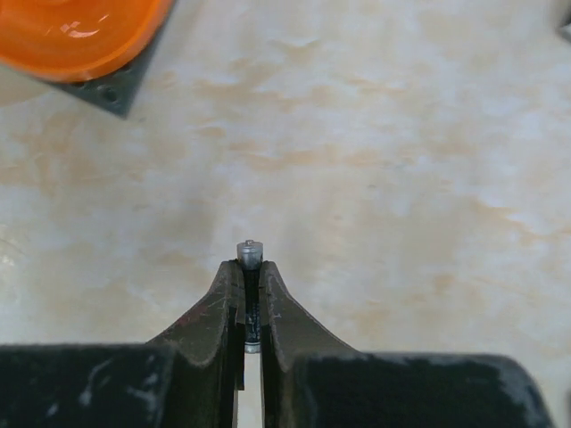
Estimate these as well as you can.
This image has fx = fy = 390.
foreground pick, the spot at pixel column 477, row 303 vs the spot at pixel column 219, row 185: The spot at pixel column 219, row 185.
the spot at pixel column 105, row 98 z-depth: 18.3cm.
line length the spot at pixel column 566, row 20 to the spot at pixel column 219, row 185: 22.7cm.
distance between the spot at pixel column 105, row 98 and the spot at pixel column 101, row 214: 5.8cm.
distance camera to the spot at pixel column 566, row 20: 23.7cm.
